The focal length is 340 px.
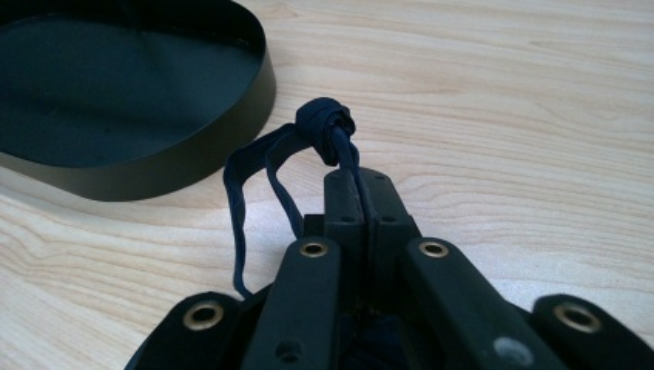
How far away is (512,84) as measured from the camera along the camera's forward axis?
0.204 meters

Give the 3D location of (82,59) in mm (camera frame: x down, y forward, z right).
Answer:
(-96, 253, -186)

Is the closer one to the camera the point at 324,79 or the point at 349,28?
the point at 324,79

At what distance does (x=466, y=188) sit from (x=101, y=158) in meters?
0.202

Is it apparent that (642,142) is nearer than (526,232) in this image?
No

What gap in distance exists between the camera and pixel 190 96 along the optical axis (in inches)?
8.56

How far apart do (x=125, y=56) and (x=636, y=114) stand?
1.093 feet

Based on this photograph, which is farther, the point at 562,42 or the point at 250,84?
the point at 562,42

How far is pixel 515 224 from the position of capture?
0.497ft

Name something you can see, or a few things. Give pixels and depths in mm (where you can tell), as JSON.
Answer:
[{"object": "tray wall", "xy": [156, 173], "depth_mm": 162}, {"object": "dark blue knotted band", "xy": [329, 127]}]

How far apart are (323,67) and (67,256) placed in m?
0.181

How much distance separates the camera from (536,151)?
17.4cm

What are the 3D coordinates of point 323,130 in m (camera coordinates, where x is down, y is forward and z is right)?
(-0.019, 0.119, -0.001)

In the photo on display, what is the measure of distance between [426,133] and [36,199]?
8.56 inches

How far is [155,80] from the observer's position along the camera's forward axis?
23.0cm

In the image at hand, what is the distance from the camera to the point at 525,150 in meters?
0.175

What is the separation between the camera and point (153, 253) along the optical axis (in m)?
0.157

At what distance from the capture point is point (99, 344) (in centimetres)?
13.6
